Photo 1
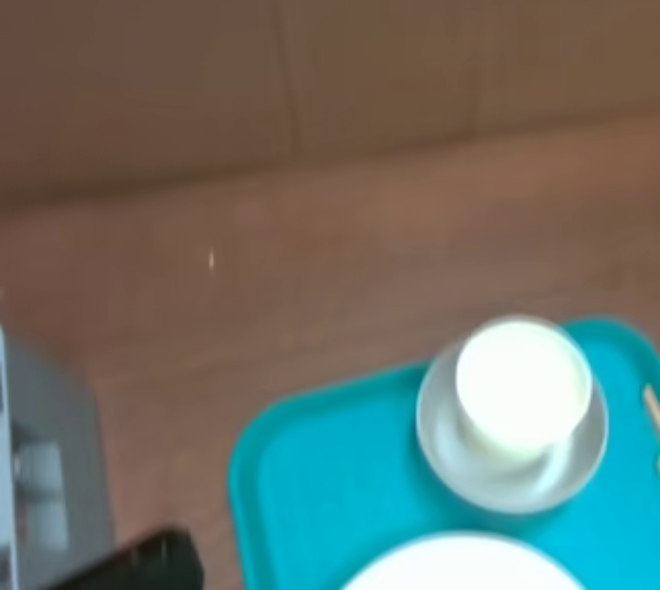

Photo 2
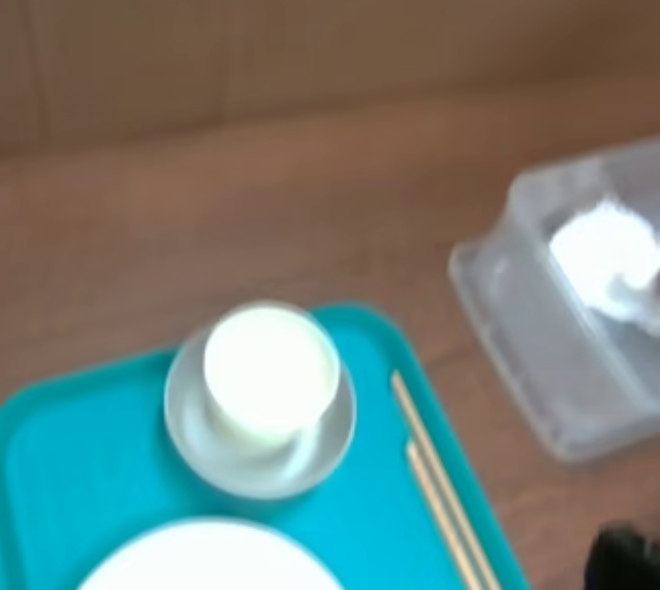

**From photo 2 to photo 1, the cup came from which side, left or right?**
Left

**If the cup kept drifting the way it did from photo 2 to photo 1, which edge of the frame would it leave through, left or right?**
Right

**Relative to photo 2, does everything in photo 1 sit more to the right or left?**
Right

